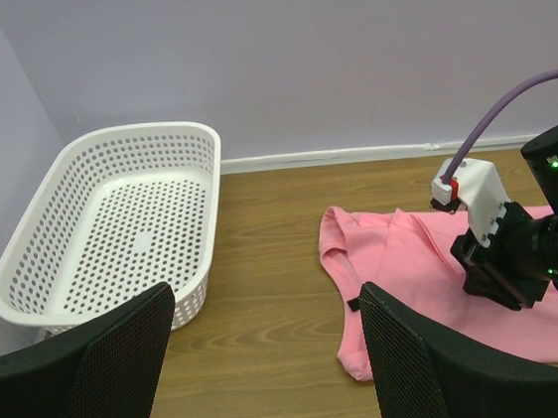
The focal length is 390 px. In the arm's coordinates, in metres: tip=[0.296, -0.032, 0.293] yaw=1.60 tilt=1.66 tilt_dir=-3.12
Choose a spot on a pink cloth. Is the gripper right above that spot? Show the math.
Pink cloth: pixel (398, 250)
Going straight down, the gripper lands: below the picture
Offset right in the picture ≈ 0.152 m
Offset up in the picture ≈ 0.262 m
Picture right, in the arm's axes = (cos(yaw), sin(yaw)) = (cos(1.60), sin(1.60)) = (-0.029, 1.000)
Picture up, in the arm's axes = (-sin(yaw), cos(yaw)) = (-1.000, -0.029)
Move = offset right × picture right + offset up × picture up = 0.152 × (-0.029, 1.000) + 0.262 × (-1.000, -0.029) = (-0.266, 0.144) m
Target = tip + move = (0.296, -0.032) + (-0.266, 0.144) = (0.030, 0.112) m
Length of the move = √((-0.266)² + 0.144²) = 0.302 m
Lined up (within 0.02 m)? 0.302 ≥ 0.02, so no
